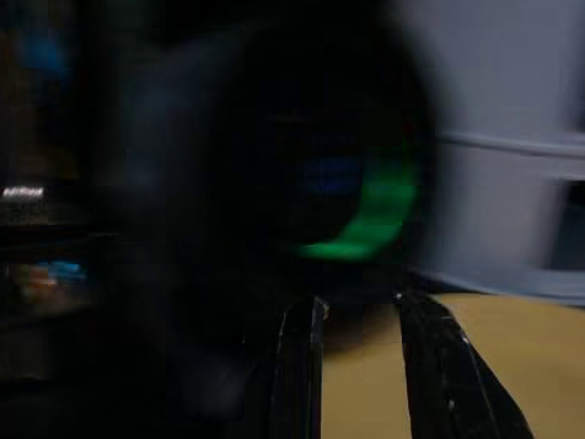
What's the range from the camera to point (476,434)? Roughly is fine. Close to 64 mm.
Which one's nearer, point (402,68) or point (279,424)? Point (279,424) sits closer.
How far is point (412,201) from me, looking through this camera? Roughly is fine. Approximately 235 mm.
